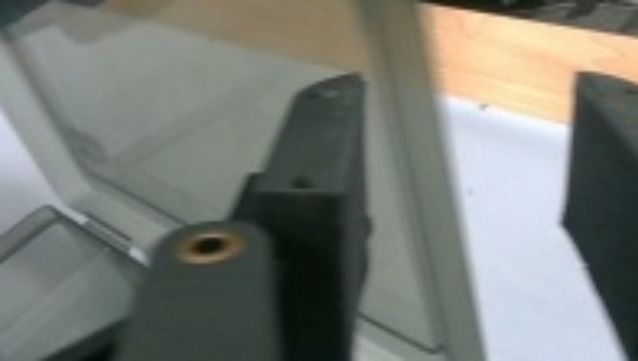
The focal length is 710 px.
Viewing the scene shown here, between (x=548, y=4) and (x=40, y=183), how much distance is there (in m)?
1.497

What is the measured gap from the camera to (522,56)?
37.9cm

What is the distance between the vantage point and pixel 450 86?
1.248ft

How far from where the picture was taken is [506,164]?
28.9cm

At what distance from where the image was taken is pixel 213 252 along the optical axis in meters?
0.074

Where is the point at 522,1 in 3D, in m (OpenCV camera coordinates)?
(0.444, -0.391, 1.486)

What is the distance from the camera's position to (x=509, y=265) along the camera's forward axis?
9.92 inches

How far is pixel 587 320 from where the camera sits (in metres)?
0.225

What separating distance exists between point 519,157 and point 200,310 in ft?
0.808

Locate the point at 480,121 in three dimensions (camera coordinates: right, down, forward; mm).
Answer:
(73, -27, 314)

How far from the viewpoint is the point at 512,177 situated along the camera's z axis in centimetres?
28.3

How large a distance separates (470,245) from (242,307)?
0.696 feet

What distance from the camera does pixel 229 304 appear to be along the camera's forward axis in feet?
0.210

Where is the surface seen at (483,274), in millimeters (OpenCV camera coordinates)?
(60, 34, 253)

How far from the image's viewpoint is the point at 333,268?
77 millimetres

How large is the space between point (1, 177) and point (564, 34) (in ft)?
1.038

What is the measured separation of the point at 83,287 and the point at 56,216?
39 mm
